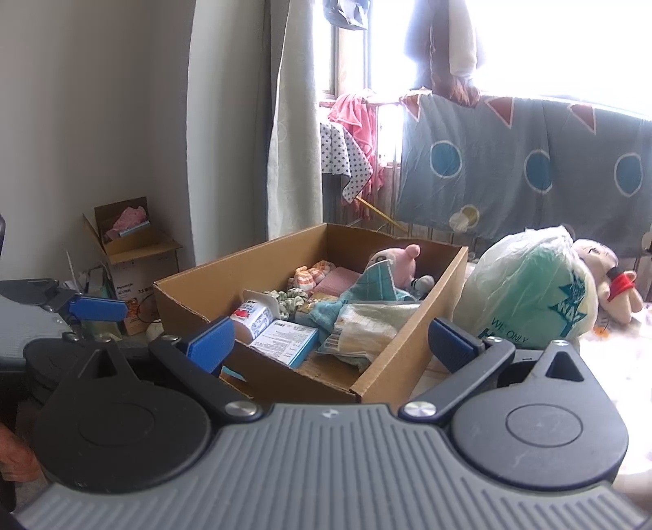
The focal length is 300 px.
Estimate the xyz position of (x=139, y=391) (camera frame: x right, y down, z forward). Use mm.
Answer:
(-43, 31, 53)

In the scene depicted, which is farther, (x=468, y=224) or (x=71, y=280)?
(x=468, y=224)

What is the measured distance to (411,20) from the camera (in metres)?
0.951

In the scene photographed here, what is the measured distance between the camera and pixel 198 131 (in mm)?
825

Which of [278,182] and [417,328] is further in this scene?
[278,182]

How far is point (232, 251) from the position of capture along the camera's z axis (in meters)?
1.018

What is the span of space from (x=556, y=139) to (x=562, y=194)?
273mm

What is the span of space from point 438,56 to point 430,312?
1.108m

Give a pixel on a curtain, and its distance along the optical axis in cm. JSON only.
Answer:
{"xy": [294, 122], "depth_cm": 95.9}

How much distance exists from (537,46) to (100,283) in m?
2.481

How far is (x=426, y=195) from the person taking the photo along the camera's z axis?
1680 mm

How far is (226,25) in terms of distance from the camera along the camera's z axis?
0.764 meters

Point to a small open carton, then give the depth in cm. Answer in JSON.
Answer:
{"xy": [130, 244], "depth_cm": 89.3}

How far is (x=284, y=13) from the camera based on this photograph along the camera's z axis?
2.514 feet

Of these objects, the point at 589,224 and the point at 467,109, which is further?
the point at 467,109

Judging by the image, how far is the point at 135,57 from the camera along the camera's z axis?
90.7 centimetres

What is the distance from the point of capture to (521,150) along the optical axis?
124.6 cm

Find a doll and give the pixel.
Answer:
(611, 277)

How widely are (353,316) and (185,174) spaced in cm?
73.3

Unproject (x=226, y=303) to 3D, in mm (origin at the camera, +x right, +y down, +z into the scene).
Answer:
(-150, 73, 417)
